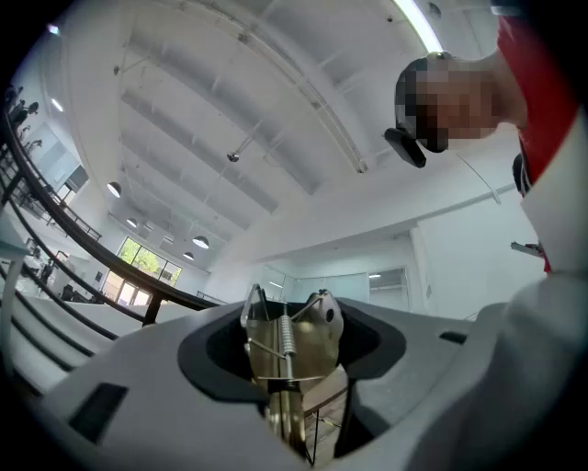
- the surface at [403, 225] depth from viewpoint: 1.445 m
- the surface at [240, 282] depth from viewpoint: 3.699 m
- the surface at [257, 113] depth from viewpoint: 1.910 m
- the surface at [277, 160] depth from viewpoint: 2.549 m
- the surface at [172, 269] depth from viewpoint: 5.143 m
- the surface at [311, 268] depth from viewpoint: 4.570 m
